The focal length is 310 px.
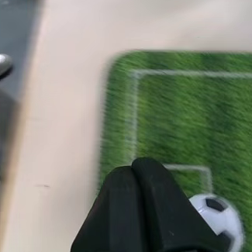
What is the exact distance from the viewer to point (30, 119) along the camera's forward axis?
0.138m

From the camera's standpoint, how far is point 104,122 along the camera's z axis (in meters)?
0.136

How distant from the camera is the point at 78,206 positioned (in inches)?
4.60

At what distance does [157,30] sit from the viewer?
167 mm

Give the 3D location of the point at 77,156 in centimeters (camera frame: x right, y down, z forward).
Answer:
(-2.0, 1.3, 12.8)

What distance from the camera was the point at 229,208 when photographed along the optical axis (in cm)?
10.0

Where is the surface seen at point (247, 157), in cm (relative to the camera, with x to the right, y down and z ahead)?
(5.0, 1.3, 12.7)

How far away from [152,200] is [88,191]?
0.057 metres

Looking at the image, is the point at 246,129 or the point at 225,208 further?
the point at 246,129

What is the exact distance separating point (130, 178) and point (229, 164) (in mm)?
61

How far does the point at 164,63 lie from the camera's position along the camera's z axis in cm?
15.2

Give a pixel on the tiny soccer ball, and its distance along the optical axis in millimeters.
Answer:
[218, 222], 94 millimeters

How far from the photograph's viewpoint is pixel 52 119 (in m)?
0.138

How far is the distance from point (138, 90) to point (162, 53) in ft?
0.084

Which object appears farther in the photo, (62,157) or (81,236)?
(62,157)

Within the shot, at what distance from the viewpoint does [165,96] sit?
14.2 cm

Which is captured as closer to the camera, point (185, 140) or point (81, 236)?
point (81, 236)

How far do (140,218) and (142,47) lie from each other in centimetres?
11.1
